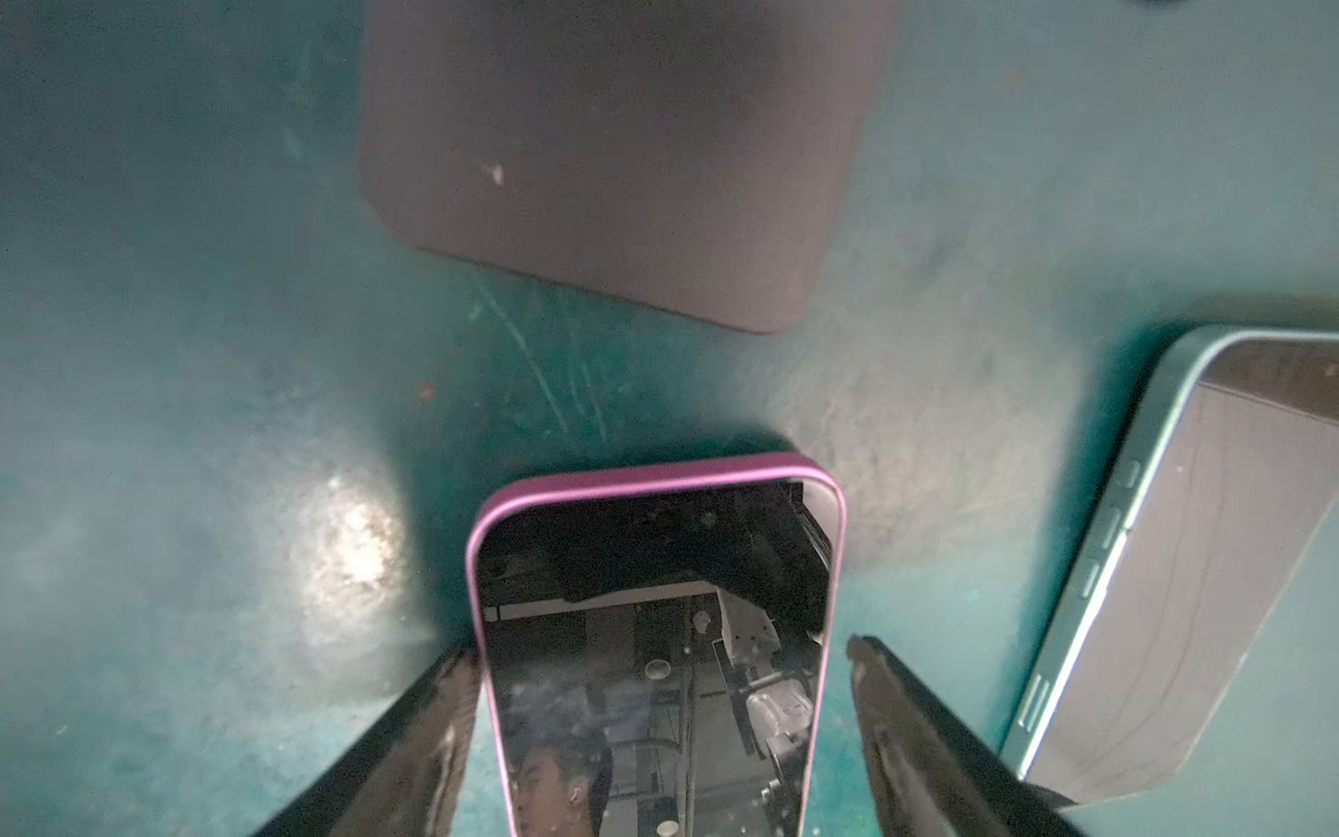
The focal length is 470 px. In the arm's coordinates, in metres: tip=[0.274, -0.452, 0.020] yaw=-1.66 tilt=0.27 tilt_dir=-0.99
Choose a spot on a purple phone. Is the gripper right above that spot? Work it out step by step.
Purple phone: pixel (653, 582)
Spot straight below the gripper: (655, 667)
Gap right in the image ~ -0.001 m
Gap up in the image ~ 0.019 m
Image right, in the arm's axes = (cos(yaw), sin(yaw)) = (cos(-1.66), sin(-1.66)) = (-0.089, -0.996)
Image up, in the arm's axes = (-sin(yaw), cos(yaw)) = (0.996, -0.089)
Move = gap right * image right + gap up * image up = -0.001 * (-0.089, -0.996) + 0.019 * (0.996, -0.089) = (0.019, -0.001) m
New position = tip + move = (0.274, -0.452) + (0.019, -0.001) = (0.293, -0.453) m
Distance to move = sqrt(0.019**2 + (-0.001)**2) = 0.019 m
Lined up (within 0.02 m)? 0.019 < 0.02, so yes
